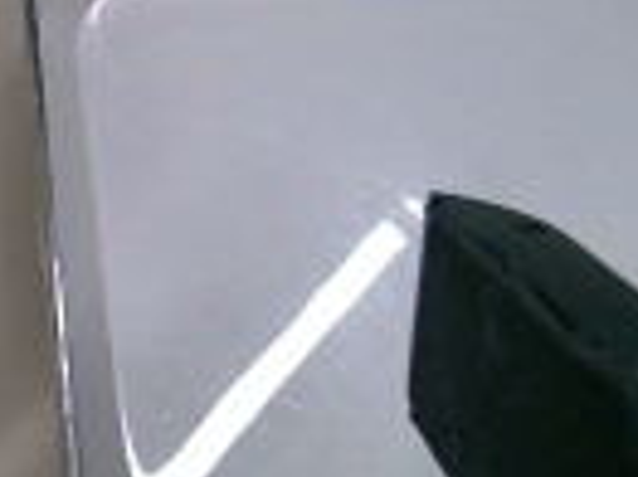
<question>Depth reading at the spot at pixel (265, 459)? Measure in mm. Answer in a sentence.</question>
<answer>From the viewpoint of this photo, the spot at pixel (265, 459) is 153 mm away.</answer>
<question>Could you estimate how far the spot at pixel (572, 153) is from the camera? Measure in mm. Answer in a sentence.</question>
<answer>Measured from the camera, the spot at pixel (572, 153) is 194 mm away.</answer>
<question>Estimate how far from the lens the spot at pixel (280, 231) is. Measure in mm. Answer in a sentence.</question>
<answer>From where the picture was taken, the spot at pixel (280, 231) is about 173 mm away.</answer>
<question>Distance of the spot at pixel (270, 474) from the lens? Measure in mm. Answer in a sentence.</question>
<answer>The depth at the spot at pixel (270, 474) is 152 mm.</answer>
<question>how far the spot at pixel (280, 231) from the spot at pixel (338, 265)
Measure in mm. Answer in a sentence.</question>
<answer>The segment joining the spot at pixel (280, 231) and the spot at pixel (338, 265) has a length of 11 mm.</answer>
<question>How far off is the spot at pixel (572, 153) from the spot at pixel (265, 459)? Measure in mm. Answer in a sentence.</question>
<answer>Measured in 3D, the distance from the spot at pixel (265, 459) to the spot at pixel (572, 153) is 79 mm.</answer>
